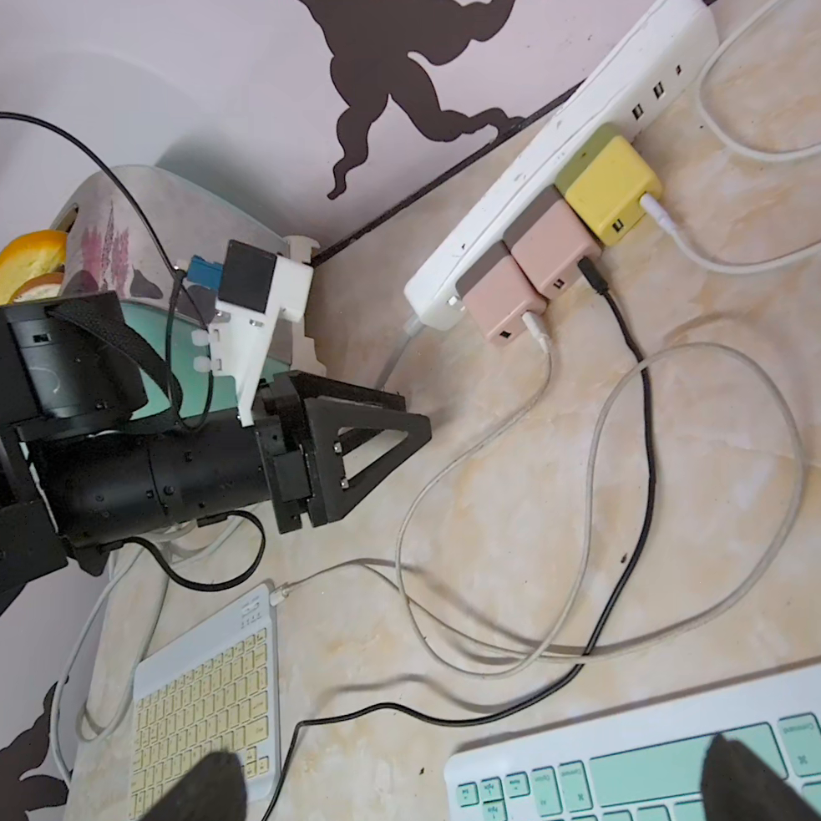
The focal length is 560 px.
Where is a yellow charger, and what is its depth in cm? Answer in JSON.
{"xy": [608, 174], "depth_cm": 31.9}
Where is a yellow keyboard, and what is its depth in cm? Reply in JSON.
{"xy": [207, 690], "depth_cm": 50.3}
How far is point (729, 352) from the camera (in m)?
0.261
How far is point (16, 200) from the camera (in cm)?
56.9
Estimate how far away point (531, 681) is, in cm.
30.4
